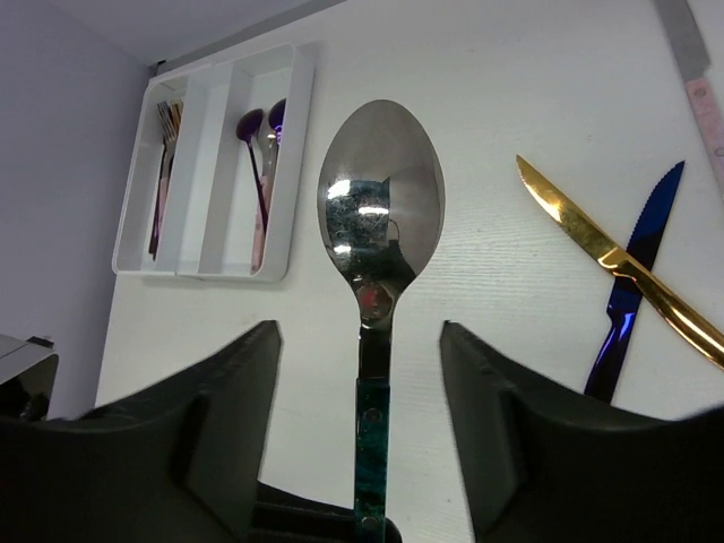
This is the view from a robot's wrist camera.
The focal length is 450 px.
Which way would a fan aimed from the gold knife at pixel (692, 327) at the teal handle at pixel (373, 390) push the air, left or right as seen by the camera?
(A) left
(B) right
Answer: (A) left
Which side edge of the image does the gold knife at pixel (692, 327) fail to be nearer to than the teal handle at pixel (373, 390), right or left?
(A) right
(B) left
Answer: (B) left
